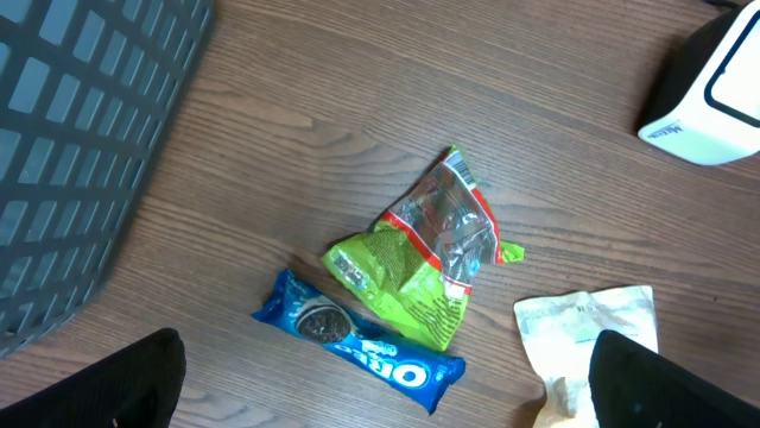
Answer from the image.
Q: If the photo is rotated 90 degrees clockwise, which ends up farther right: the barcode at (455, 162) or the blue Oreo pack?
A: The barcode.
Q: If pixels are streamed from the bottom row upward, does the barcode arrive after the blue Oreo pack?
A: Yes.
Q: Which gripper side, right or left, should face the barcode for a sideways push, as the camera sees it?
A: Right.
Q: After swapping the positions of the blue Oreo pack and the packet at (563, 321) in an editor, which side of the blue Oreo pack is the packet at (563, 321) on, right or left?
A: Left.
Q: If I tell a helper to swap the blue Oreo pack with the packet at (563, 321), in which direction would they carry the blue Oreo pack across the image, right or left?
A: Right.
